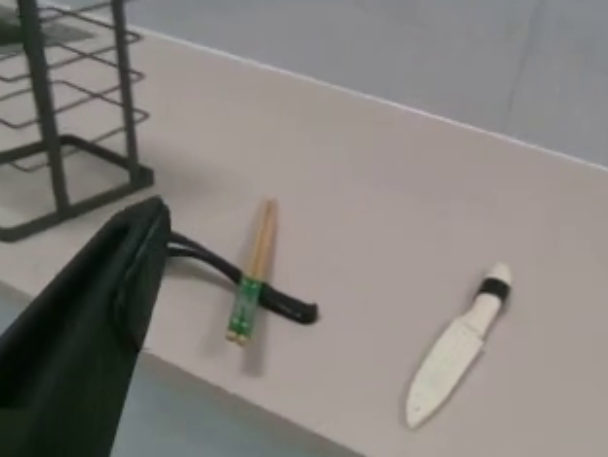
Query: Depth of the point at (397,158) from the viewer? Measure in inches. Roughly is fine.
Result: From the lens, the point at (397,158) is about 28 in away.
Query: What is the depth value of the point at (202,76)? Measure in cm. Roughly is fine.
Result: The point at (202,76) is at a depth of 83 cm.
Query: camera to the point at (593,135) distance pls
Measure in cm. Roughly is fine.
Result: In camera coordinates, the point at (593,135) has a depth of 84 cm.
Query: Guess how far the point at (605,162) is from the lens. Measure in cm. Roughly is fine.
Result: The depth of the point at (605,162) is 85 cm.
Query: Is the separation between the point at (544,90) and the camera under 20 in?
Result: Nope.
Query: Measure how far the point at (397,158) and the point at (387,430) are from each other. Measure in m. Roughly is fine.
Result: The point at (387,430) lies at a distance from the point at (397,158) of about 0.39 m.
